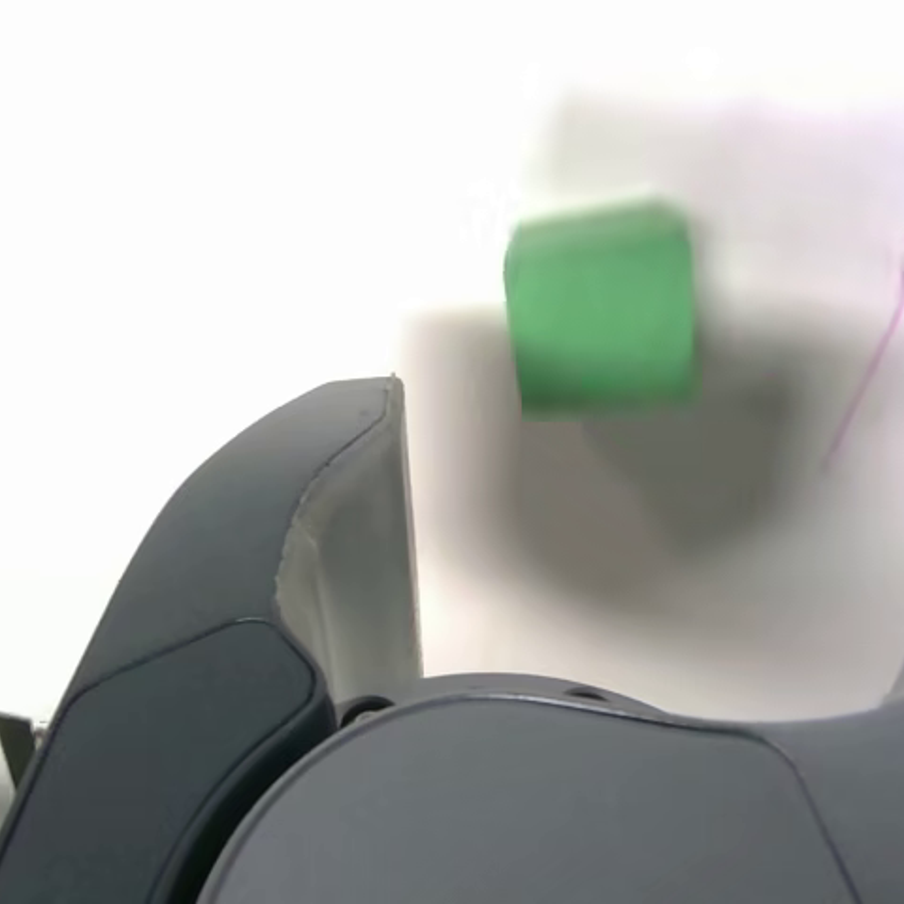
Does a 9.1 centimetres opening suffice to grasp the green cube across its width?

yes

